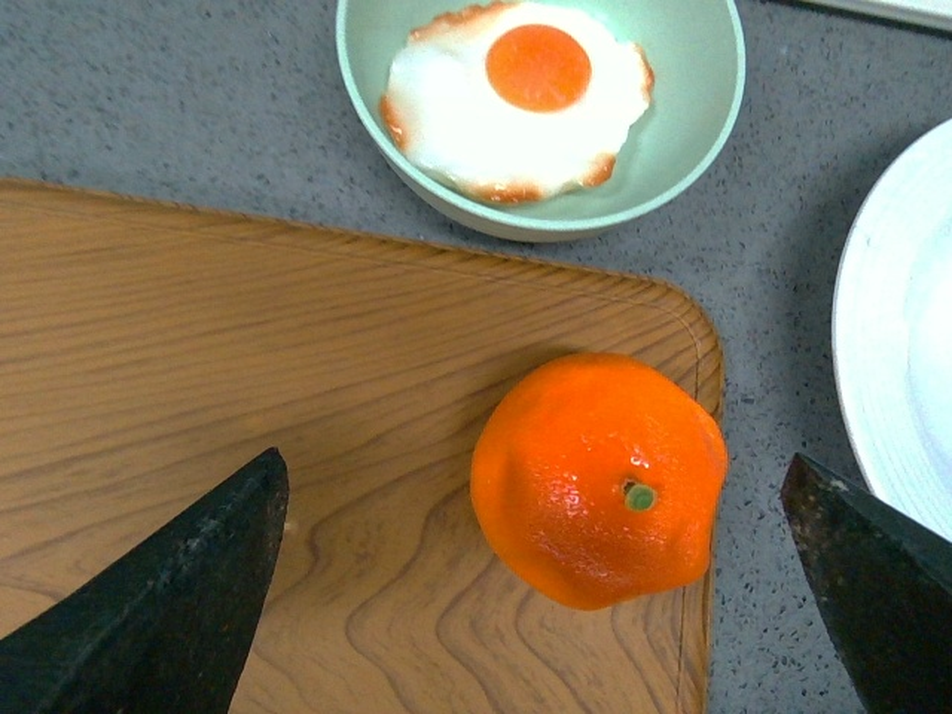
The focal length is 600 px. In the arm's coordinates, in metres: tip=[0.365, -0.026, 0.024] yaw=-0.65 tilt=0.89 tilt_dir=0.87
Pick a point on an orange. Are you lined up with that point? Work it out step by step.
Orange: at (598, 479)
Spot straight below the gripper: (493, 517)
Gap right in the picture ≈ 0.026 m
Gap up in the picture ≈ 0.009 m
Picture right, in the arm's axes = (cos(yaw), sin(yaw)) = (cos(-0.65), sin(-0.65)) = (0.796, -0.605)
Picture up, in the arm's axes = (-sin(yaw), cos(yaw)) = (0.605, 0.796)
Move = gap right * picture right + gap up * picture up = 0.026 * (0.796, -0.605) + 0.009 * (0.605, 0.796) = (0.026, -0.009) m
Target = tip + move = (0.365, -0.026) + (0.026, -0.009) = (0.391, -0.035) m
Distance to move = sqrt(0.026^2 + (-0.009)^2) = 0.028 m
Lined up (within 0.02 m)? 0.028 >= 0.02, so no
